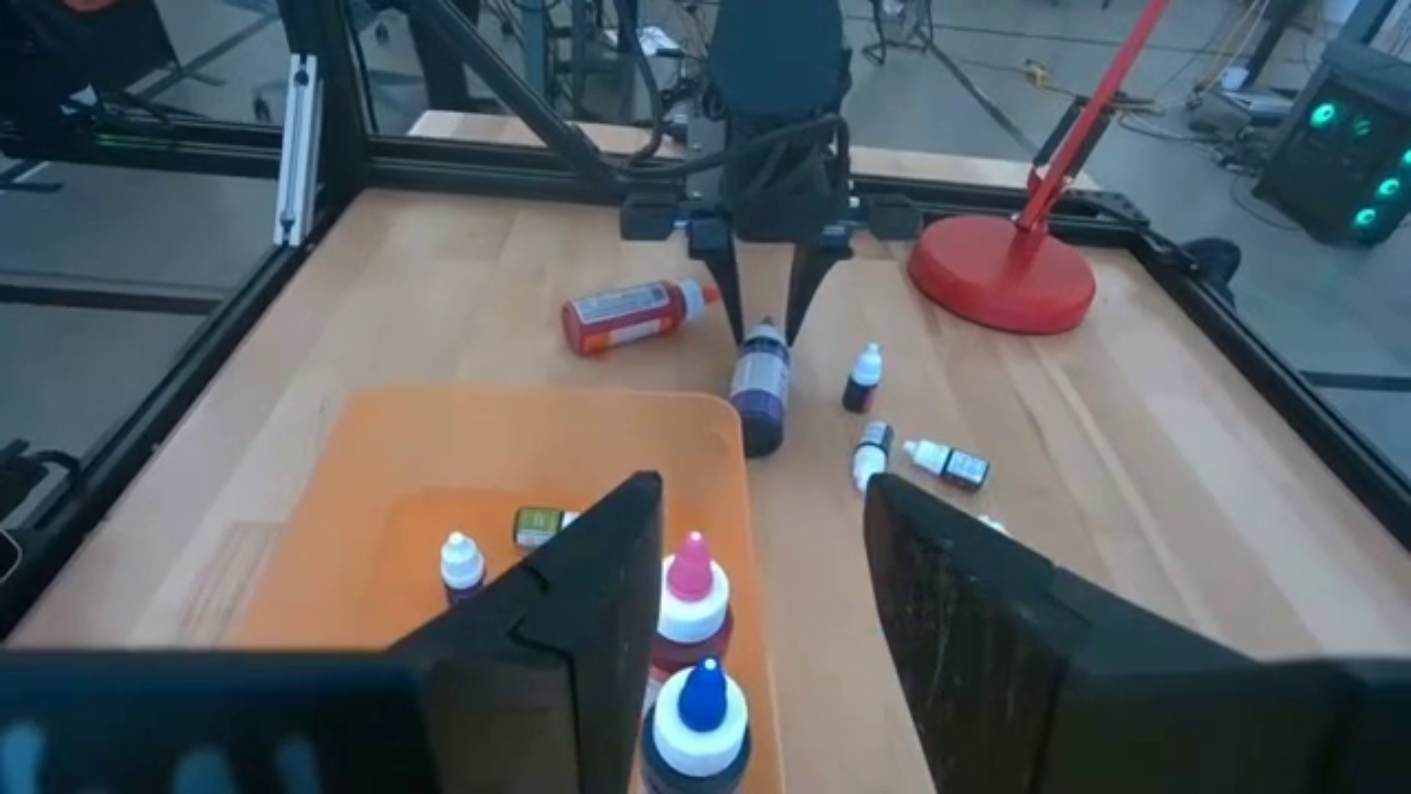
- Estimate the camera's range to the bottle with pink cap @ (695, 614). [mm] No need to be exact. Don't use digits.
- Two hundred thirty-three millimetres.
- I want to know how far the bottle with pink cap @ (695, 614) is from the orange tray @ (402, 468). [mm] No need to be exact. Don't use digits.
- Two hundred ten millimetres.
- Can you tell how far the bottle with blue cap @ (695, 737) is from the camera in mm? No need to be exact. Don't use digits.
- Two hundred three millimetres.
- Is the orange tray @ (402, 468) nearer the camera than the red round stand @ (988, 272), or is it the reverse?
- The orange tray.
